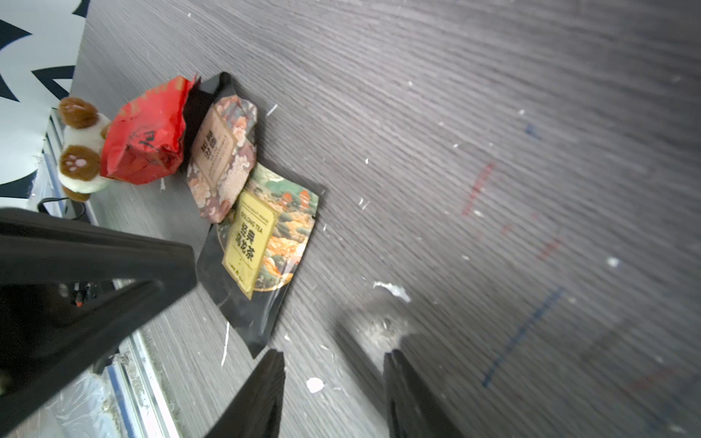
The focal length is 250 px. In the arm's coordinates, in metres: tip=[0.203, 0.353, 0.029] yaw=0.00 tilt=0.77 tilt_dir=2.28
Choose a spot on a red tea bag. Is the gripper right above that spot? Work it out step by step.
Red tea bag: pixel (142, 151)
Spot straight below the gripper: (340, 360)
Gap right in the image ≈ -0.137 m
Gap up in the image ≈ 0.098 m
Image right, in the arm's axes = (cos(yaw), sin(yaw)) = (cos(0.00), sin(0.00)) = (1.000, 0.000)
Image up, in the arm's axes = (-sin(yaw), cos(yaw)) = (0.000, 1.000)
Move = gap right * image right + gap up * image up = -0.137 * (1.000, 0.000) + 0.098 * (0.000, 1.000) = (-0.137, 0.098) m
Target = tip + move = (0.203, 0.353) + (-0.137, 0.098) = (0.066, 0.451) m
Distance to move = sqrt((-0.137)^2 + 0.098^2) = 0.168 m
Lined up (within 0.02 m)? 0.168 >= 0.02, so no
